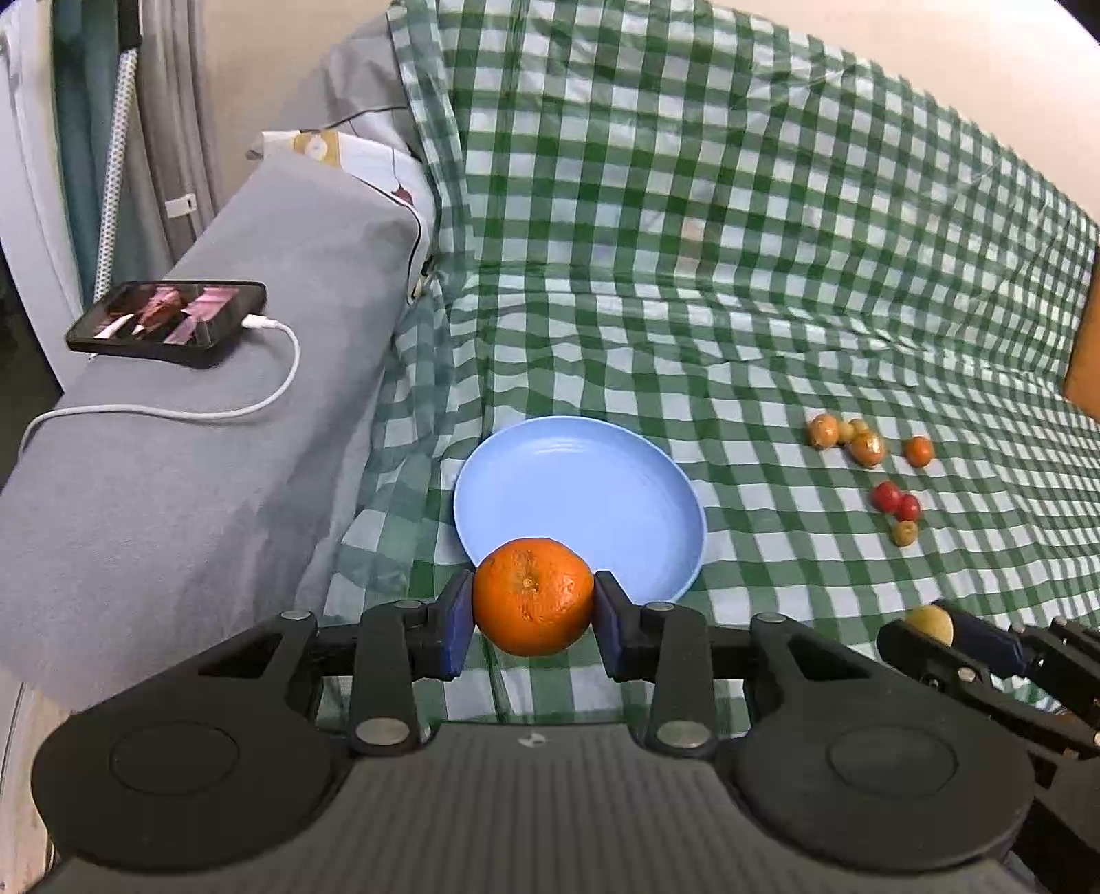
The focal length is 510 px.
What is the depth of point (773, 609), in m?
0.35
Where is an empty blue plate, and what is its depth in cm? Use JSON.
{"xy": [577, 481], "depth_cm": 42.1}
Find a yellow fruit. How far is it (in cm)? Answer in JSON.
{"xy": [931, 625], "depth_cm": 14.4}
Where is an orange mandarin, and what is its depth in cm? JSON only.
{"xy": [533, 596], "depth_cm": 12.8}
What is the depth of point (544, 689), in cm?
30.5
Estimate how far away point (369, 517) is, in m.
0.34
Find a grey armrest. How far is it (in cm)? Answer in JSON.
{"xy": [171, 481], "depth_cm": 20.9}
